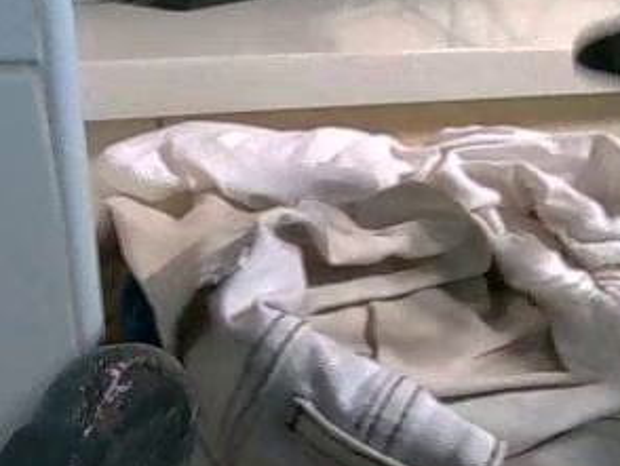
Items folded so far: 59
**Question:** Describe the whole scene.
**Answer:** Rumpled white and beige cloth fills most of the view, and a piece in front has dark stripes. A pale ledge runs behind it, and a light bluish-white surface stands on the left. A dark, rounded object with worn-looking marks is in the lower left corner.

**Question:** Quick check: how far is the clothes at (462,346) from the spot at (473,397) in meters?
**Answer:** 0.032 meters

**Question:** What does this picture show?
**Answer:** A crumpled pile of white and beige fabric, one part with dark stripes, lies below a pale ledge.

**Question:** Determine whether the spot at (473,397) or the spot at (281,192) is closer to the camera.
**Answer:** the spot at (473,397)

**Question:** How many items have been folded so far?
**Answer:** 59 items

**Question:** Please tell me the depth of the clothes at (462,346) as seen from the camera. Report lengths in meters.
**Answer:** 0.339 meters

